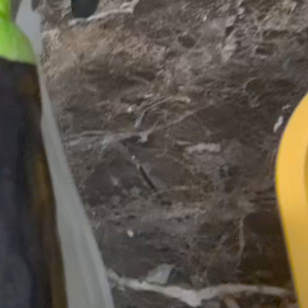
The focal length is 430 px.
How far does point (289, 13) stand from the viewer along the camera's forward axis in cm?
28.8

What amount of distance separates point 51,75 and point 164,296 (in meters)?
0.147

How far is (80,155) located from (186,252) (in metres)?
0.076

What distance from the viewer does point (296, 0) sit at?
0.290m

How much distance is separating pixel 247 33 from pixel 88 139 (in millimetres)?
102

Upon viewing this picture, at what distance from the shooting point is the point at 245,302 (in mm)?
222

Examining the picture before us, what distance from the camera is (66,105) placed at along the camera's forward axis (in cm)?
27.4

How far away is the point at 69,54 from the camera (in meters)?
0.290

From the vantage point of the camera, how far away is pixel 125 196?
246 millimetres

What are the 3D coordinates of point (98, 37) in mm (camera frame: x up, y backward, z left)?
(71, -293, 36)

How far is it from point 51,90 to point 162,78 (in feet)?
0.219

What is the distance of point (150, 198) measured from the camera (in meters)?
0.245

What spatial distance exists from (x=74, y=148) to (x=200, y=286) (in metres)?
0.097

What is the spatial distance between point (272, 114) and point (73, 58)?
0.381 feet

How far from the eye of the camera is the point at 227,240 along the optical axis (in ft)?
0.770

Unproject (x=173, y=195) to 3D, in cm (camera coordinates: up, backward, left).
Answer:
(-2.1, -24.5, -0.8)

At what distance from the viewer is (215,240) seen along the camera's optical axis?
23.5cm

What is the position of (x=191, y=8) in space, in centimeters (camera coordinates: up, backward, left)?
(8.2, -29.6, -1.8)
